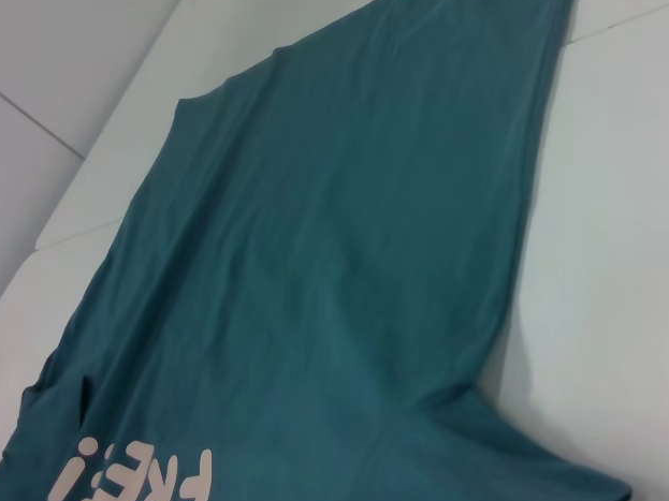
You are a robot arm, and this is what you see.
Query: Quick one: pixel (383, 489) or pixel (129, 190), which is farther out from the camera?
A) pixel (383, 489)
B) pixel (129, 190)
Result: B
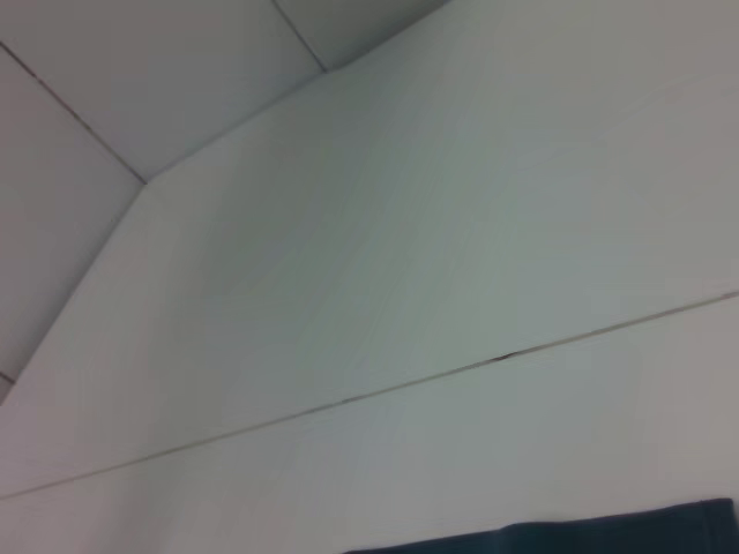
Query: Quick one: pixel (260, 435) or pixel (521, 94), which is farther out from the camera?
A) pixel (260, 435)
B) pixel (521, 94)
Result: B
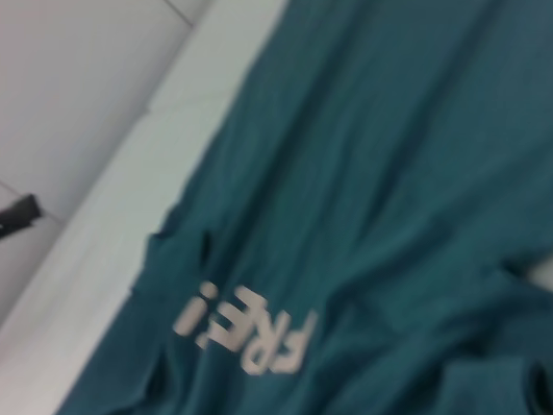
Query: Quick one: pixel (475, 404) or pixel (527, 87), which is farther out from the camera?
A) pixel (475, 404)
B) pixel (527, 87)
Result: B
